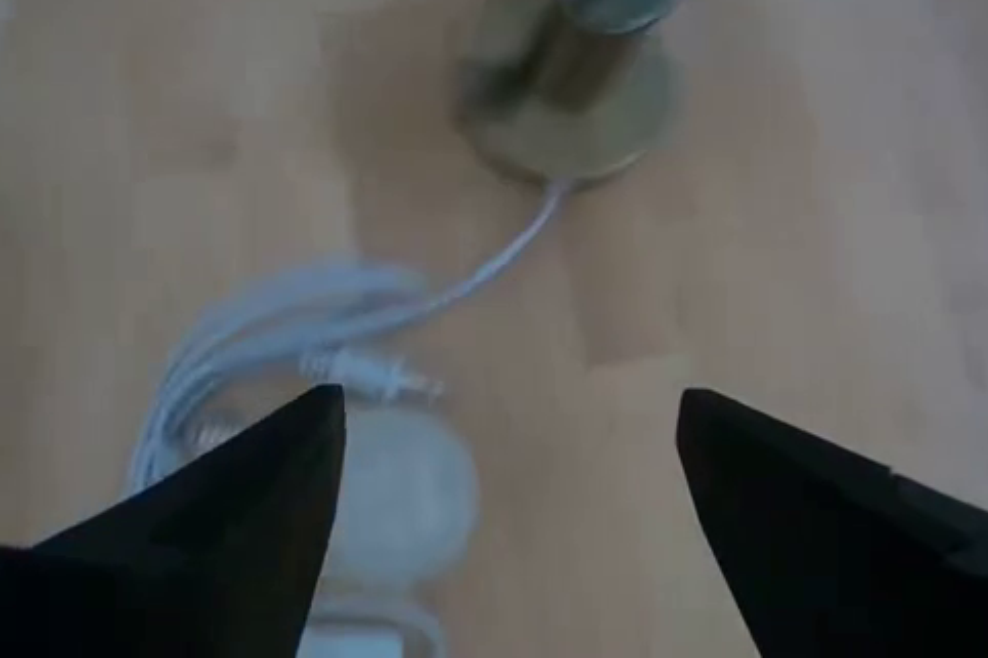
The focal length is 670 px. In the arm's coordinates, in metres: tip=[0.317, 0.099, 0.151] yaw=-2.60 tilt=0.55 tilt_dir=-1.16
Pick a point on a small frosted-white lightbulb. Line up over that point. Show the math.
Small frosted-white lightbulb: at (396, 501)
Spot straight below the gripper: (443, 410)
Gap right in the image ≈ -0.017 m
Gap up in the image ≈ -0.034 m
Image right, in the arm's axes = (cos(yaw), sin(yaw)) = (cos(-2.60), sin(-2.60)) = (-0.857, -0.516)
Image up, in the arm's axes = (-sin(yaw), cos(yaw)) = (0.516, -0.857)
Move = gap right · image right + gap up · image up = -0.017 · (-0.857, -0.516) + (-0.034) · (0.516, -0.857) = (-0.003, 0.038) m
Goal = tip + move = (0.317, 0.099) + (-0.003, 0.038) = (0.314, 0.137) m
Length of the move = √((-0.003)² + 0.038²) = 0.038 m
Lined up already (within 0.02 m)? 0.038 ≥ 0.02, so no
